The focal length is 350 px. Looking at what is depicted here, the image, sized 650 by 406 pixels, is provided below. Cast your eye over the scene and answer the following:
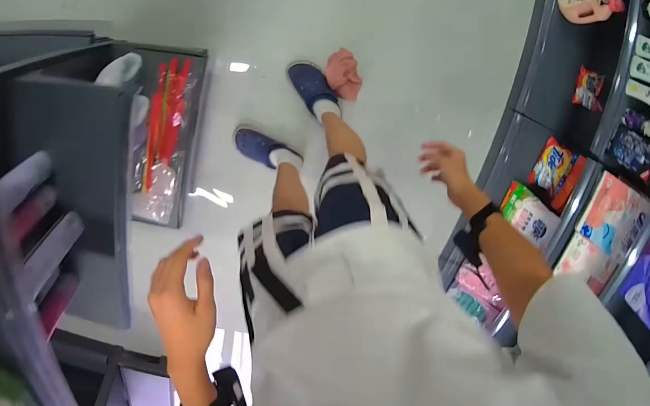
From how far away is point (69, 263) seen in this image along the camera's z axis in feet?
2.256

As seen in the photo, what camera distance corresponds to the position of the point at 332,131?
109.7 cm

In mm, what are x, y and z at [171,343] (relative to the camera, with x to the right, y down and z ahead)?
(-181, 169, 360)

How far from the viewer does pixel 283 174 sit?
4.009ft

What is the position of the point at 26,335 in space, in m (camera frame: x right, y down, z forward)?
(-0.368, 0.165, 0.286)

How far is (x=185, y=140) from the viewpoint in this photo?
113.6 centimetres

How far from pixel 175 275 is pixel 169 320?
0.055 m

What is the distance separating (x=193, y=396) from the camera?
35.4cm

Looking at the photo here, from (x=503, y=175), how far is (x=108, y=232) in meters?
1.526

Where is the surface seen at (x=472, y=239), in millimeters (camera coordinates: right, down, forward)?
(257, 60, 559)

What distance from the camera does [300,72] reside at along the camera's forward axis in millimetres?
1244

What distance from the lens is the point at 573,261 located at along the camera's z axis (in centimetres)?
103.3

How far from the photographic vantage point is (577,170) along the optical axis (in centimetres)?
118.4

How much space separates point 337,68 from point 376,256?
92.7 centimetres

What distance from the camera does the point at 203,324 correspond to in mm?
367
